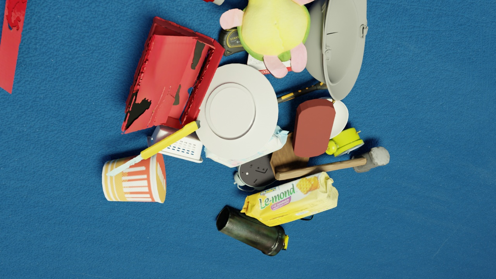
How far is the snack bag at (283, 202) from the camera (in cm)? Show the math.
Opposite edges: (240, 212), (333, 181)
Physical size across the line of sight ≈ 25.7 cm
Size in pixels = √((333 − 240)² + (212 − 181)²) = 98 px
Focal length ≈ 360 px
Depth = focal length × physical size / size in pixels = 360 × 25.7 / 98 = 94.4 cm
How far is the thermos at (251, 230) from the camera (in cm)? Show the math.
Opposite edges: (216, 218), (285, 245)
Physical size across the line of sight ≈ 21.6 cm
Size in pixels = √((285 − 216)² + (245 − 218)²) = 74 px
Depth = focal length × physical size / size in pixels = 360 × 21.6 / 74 = 105.1 cm
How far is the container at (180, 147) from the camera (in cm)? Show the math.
Opposite edges: (147, 136), (202, 150)
Physical size across the line of sight ≈ 13.1 cm
Size in pixels = √((202 − 147)² + (150 − 136)²) = 57 px
Depth = focal length × physical size / size in pixels = 360 × 13.1 / 57 = 82.7 cm
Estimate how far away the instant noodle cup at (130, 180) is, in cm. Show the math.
Opposite edges: (101, 178), (166, 178)
Physical size across the line of sight ≈ 15.1 cm
Size in pixels = 166 − 101 = 65 px
Depth = focal length × physical size / size in pixels = 360 × 15.1 / 65 = 83.6 cm
